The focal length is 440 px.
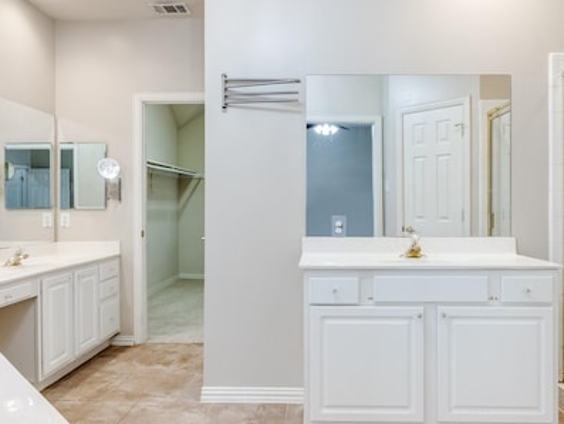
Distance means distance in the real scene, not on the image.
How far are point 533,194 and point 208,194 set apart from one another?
6.34 ft

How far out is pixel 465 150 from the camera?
2.47 m

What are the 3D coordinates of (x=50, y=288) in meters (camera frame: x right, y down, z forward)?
(-1.41, 0.46, 2.91)

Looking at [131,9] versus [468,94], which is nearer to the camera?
[468,94]

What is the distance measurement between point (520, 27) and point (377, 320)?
190 centimetres

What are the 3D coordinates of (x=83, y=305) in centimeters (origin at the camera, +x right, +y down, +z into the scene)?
(-136, 64, 324)

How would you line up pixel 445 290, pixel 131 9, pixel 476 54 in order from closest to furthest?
pixel 445 290
pixel 476 54
pixel 131 9

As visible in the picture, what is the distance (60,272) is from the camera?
302 cm

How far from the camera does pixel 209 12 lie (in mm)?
2608

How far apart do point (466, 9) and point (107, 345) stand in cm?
361

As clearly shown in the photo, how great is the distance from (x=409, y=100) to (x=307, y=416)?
1803 mm

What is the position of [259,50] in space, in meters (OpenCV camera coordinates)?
(-0.12, -0.96, 2.58)

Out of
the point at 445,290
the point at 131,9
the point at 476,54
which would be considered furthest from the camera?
the point at 131,9

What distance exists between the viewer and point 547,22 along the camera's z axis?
2378 mm

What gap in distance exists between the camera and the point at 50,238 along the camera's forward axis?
12.0 feet

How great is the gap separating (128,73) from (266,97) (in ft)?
5.41

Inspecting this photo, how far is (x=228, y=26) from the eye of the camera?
2.60 m

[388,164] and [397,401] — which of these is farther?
[388,164]

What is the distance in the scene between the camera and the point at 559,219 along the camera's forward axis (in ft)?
7.89

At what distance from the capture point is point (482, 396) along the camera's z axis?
1968 mm

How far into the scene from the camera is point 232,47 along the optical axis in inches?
102

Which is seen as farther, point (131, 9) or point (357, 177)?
point (131, 9)

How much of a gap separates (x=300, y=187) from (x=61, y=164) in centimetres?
220
